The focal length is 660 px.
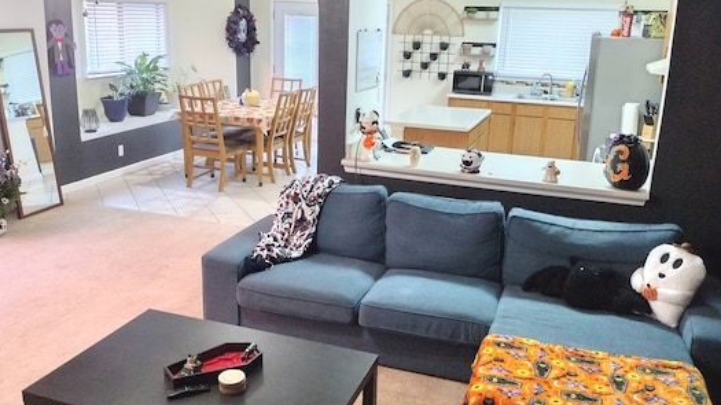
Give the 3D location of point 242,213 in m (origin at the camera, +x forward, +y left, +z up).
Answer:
(5.62, 1.01, -0.09)

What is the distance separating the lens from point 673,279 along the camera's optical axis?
2.82 metres

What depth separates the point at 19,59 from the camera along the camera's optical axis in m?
5.25

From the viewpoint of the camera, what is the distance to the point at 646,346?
265 centimetres

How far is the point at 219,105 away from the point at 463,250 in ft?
14.5

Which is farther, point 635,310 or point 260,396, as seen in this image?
point 635,310

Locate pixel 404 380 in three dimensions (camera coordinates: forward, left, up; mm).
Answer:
(3032, -200, -814)

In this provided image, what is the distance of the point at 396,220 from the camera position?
134 inches

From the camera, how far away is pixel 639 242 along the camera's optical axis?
3064 mm

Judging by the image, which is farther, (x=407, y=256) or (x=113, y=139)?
(x=113, y=139)

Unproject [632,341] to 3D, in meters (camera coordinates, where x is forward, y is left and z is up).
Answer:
(2.70, -1.10, -0.56)

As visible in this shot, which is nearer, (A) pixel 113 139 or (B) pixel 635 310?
(B) pixel 635 310

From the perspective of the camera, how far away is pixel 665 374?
2.34 meters

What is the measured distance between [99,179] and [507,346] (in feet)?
16.7

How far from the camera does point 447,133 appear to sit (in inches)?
208

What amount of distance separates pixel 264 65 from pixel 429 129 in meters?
4.07

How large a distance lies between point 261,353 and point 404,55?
6.33 m

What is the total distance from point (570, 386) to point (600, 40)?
382 centimetres

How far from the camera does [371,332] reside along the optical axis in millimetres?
3085

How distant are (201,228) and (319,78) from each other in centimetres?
183

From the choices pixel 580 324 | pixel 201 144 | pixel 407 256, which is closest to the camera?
pixel 580 324

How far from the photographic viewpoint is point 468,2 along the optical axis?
7.74 m

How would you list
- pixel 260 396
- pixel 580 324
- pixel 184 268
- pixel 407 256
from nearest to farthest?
pixel 260 396 → pixel 580 324 → pixel 407 256 → pixel 184 268
